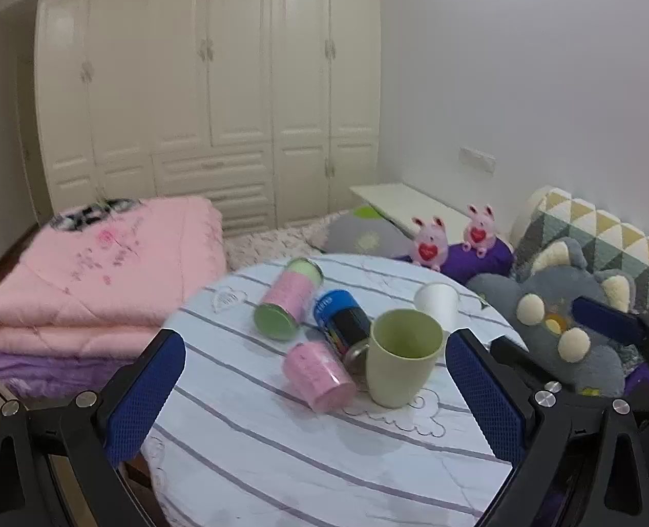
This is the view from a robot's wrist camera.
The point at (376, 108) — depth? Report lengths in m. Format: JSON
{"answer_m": 2.041}

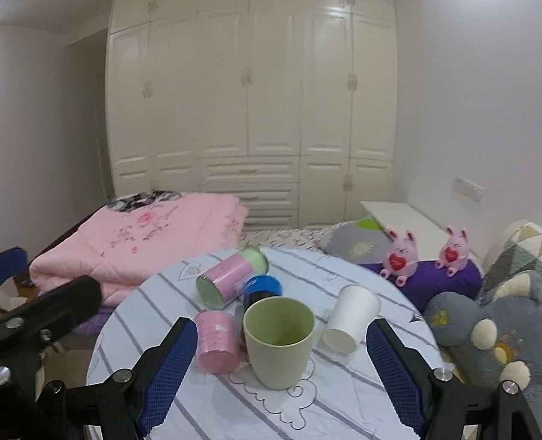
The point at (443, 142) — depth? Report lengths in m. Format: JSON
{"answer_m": 1.311}

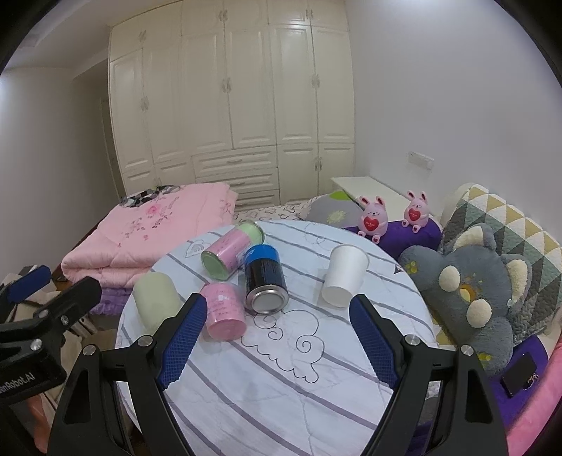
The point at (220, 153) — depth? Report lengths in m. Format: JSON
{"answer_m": 1.818}

